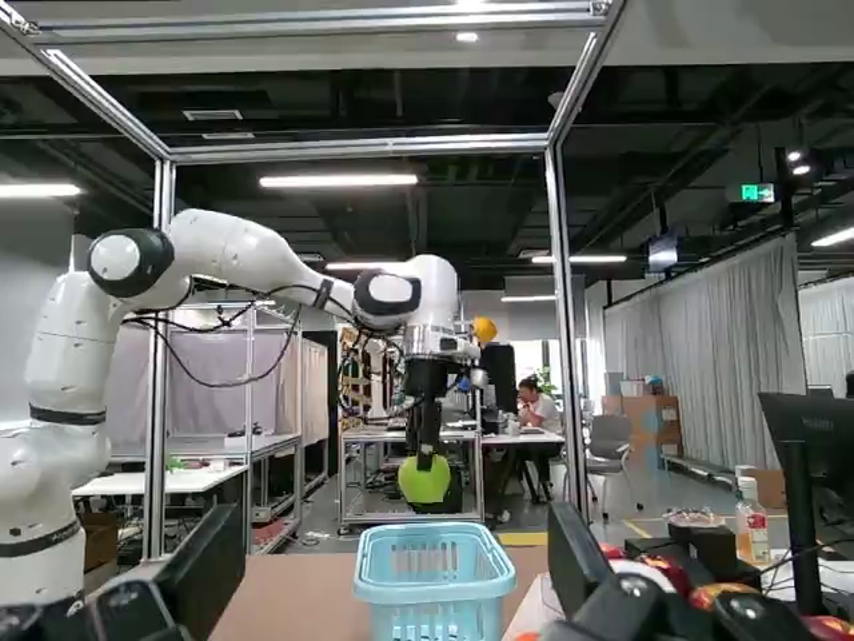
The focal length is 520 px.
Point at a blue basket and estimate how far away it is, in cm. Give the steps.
Pixel: (455, 586)
Edge pixels: (355, 581), (515, 581)
Size in pixels = 515 - 355 = 160 px
Actual size ≈ 21.6 cm
Distance from the camera = focal length · actual size / size in pixels = 520 · 21.6 / 160 = 70.2 cm
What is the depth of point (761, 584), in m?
1.044
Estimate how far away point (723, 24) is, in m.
2.518
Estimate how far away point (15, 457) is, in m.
0.685
